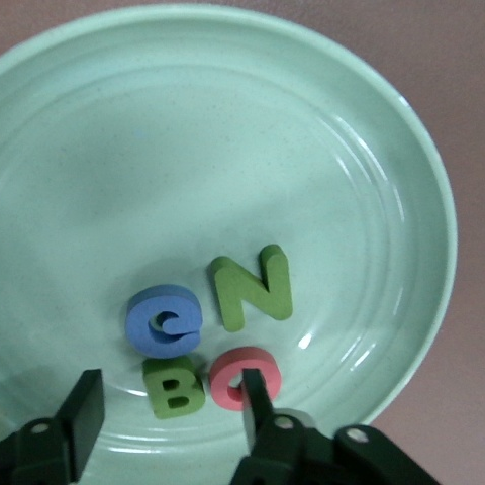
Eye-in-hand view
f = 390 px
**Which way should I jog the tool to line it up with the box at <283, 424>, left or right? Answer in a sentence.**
I can't find the box in this picture.

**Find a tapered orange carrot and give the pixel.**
I don't see a tapered orange carrot.

**Locate the pink-red round letter and estimate the distance from the camera (mm).**
<221, 383>, 174 millimetres

